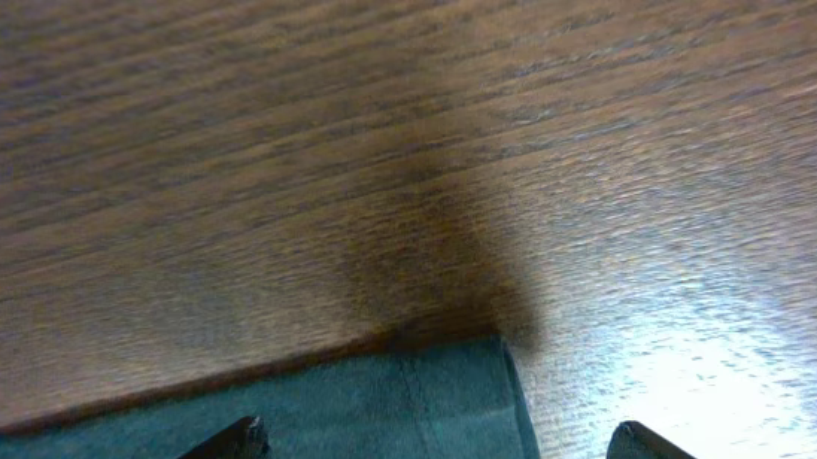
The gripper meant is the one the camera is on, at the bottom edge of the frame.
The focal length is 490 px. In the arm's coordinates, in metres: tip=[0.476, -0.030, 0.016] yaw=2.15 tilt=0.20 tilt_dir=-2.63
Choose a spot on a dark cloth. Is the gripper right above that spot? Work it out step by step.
Dark cloth: at (404, 449)
Where the gripper would land: (437, 390)
Offset right in the image ≈ -0.008 m
Offset up in the image ≈ -0.016 m
Image right, in the arm's axes = (cos(yaw), sin(yaw)) = (cos(2.15), sin(2.15)) = (-0.547, 0.837)
Image up, in the arm's axes = (-sin(yaw), cos(yaw)) = (-0.837, -0.547)
Move = offset right × image right + offset up × image up = -0.008 × (-0.547, 0.837) + (-0.016) × (-0.837, -0.547) = (0.018, 0.002) m
New position = tip + move = (0.476, -0.030) + (0.018, 0.002) = (0.494, -0.028) m
Length of the move = √(0.018² + 0.002²) = 0.018 m
Lined up (within 0.02 m)? 0.018 < 0.02, so yes
